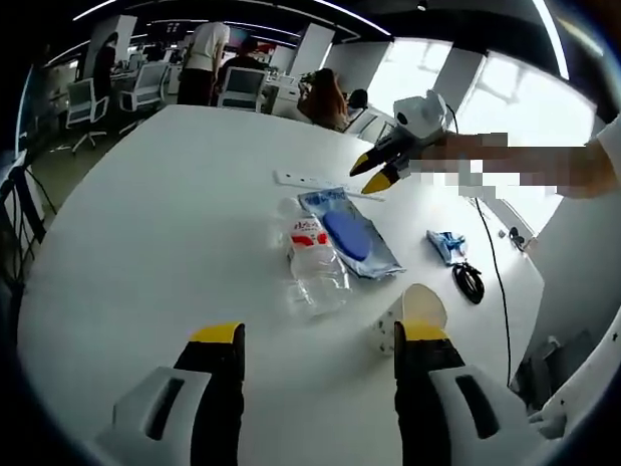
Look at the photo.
How much depth separates the bottle at (316, 261) from pixel (494, 291), in metres? Round it. Digits only.
0.18
How much depth separates pixel (401, 135) from pixel (308, 66), in metres? Round it. Digits only.
4.07
How much depth separates pixel (323, 232) from pixel (293, 125), in metres? Round it. Digits only.
0.56
How much depth separates pixel (287, 88) from pixel (385, 82), in metres? Round it. Digits only.
0.79
Distance of pixel (287, 88) relative to the bottle at (316, 261), in metres? Round it. Digits only.
3.02
For the log: distance between pixel (323, 232) and pixel (385, 82), in metres? Round it. Digits only.
4.45
